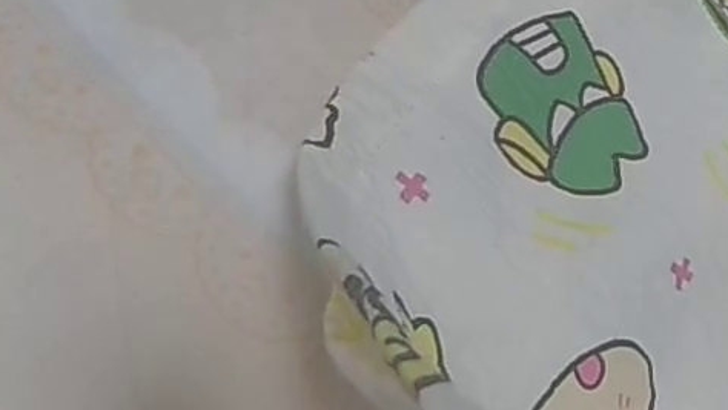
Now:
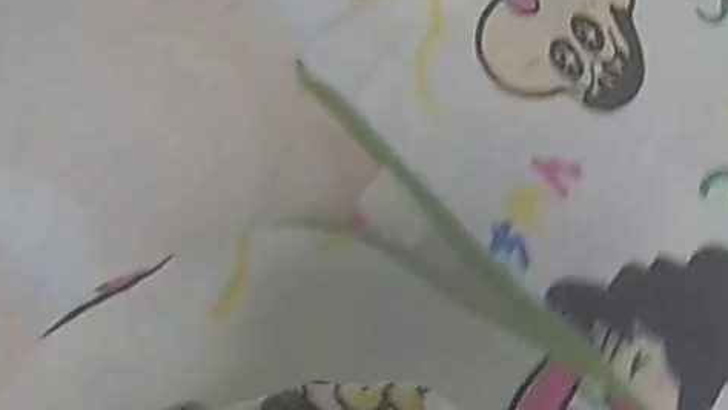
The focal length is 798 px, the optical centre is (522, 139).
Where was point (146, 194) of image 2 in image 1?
[369, 149]
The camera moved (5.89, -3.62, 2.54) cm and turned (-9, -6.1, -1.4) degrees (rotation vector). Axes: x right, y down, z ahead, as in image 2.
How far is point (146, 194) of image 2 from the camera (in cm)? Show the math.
Match in image 1: (369, 149)
Lens distortion: too large to triangulate
Depth ≈ 14.8 cm
